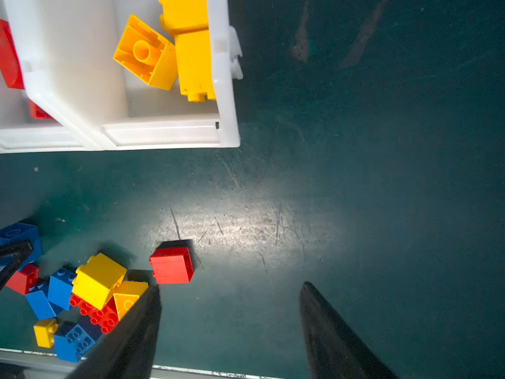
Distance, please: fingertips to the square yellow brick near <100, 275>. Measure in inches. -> Something like 7.9 inches.
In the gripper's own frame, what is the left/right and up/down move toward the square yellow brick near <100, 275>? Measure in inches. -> You'd move 5.3 inches left and 4.2 inches down.
